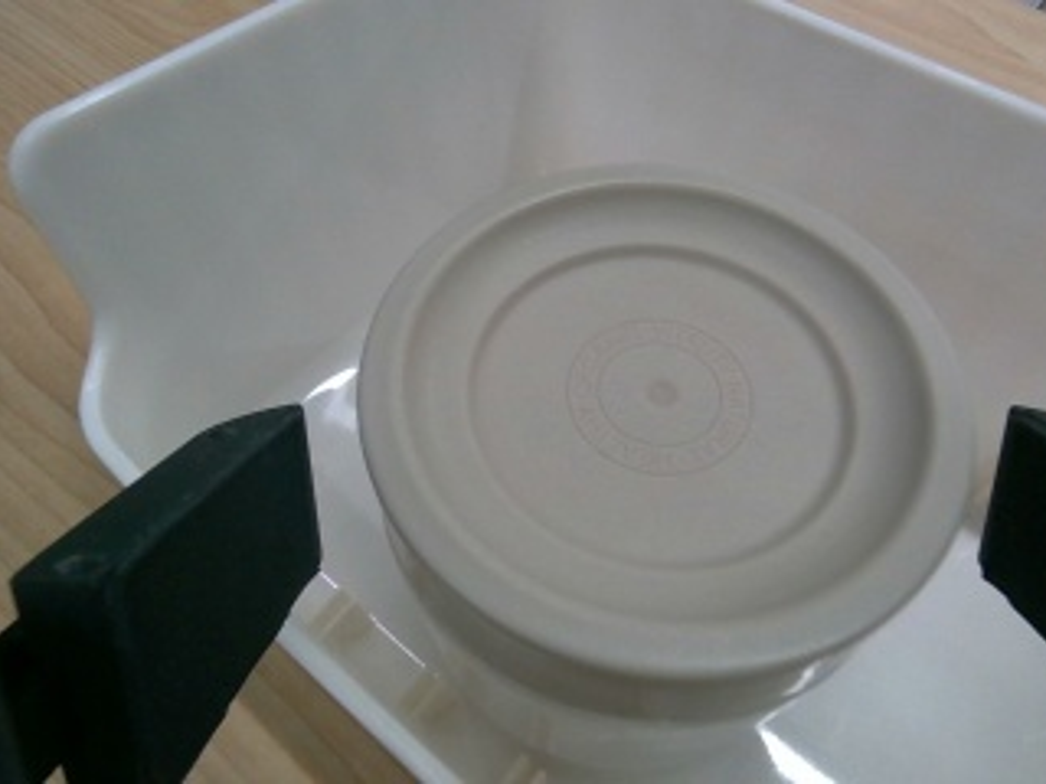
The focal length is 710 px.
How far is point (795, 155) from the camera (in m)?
0.163
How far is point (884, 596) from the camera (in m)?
0.079
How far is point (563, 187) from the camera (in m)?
0.112
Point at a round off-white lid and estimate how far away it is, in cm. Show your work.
Location: (665, 413)
Edges: (361, 421), (969, 421)
Size in pixels = 969 − 361 = 608 px
Physical size ≈ 7.7 cm
Depth = focal length × physical size ÷ size in pixels = 710 × 7.7 ÷ 608 = 9.0 cm
